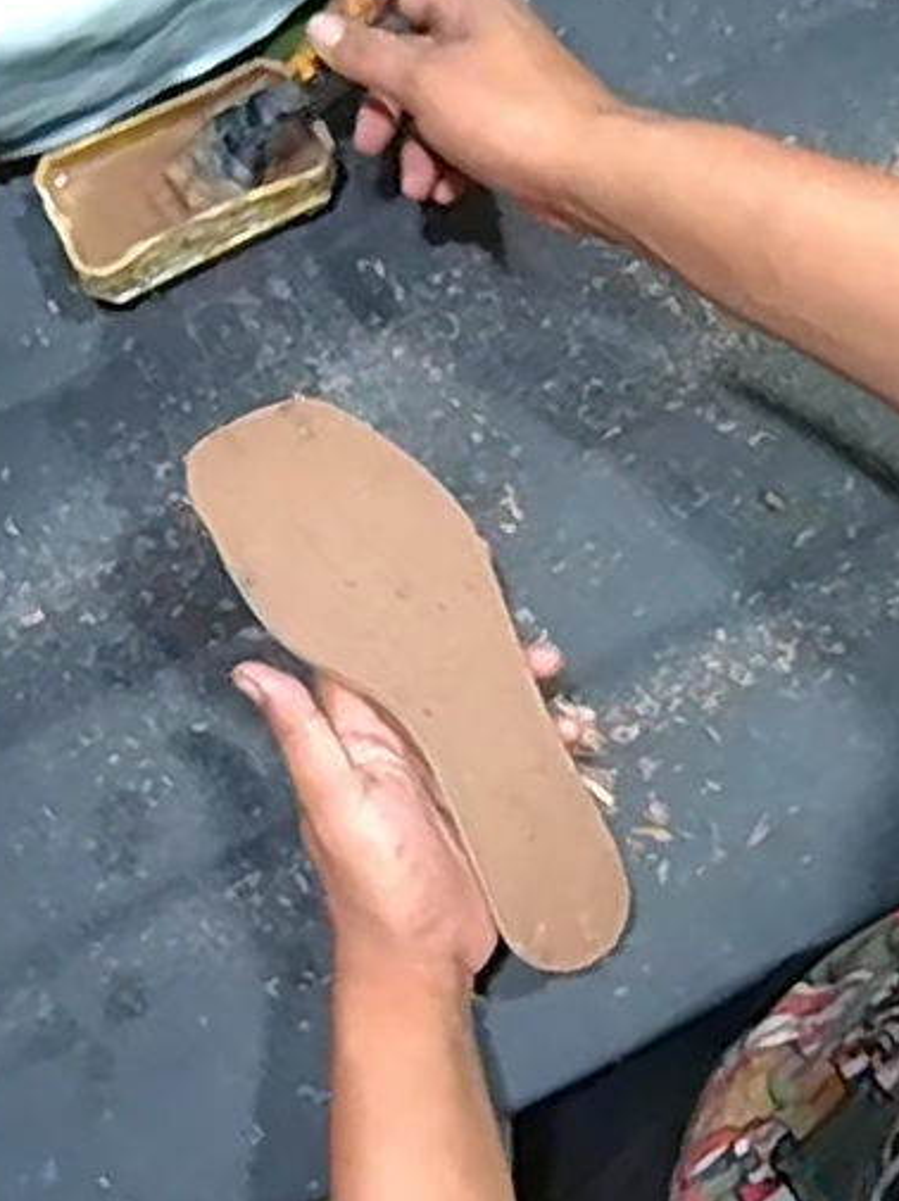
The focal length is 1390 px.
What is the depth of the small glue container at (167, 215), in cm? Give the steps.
Endpoints: (61, 251), (320, 126)
Real span ≈ 13.0 cm
Span in the image = √((320 - 61)² + (251 - 126)²) = 288 px
Depth = focal length · real span / span in the image = 1390 · 13.0 / 288 = 62.7 cm
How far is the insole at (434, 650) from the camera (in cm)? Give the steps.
Endpoints: (223, 425), (623, 941)
Real span ≈ 24.8 cm
Span in the image = √((623 - 223)² + (941 - 425)²) = 653 px
Depth = focal length · real span / span in the image = 1390 · 24.8 / 653 = 52.8 cm
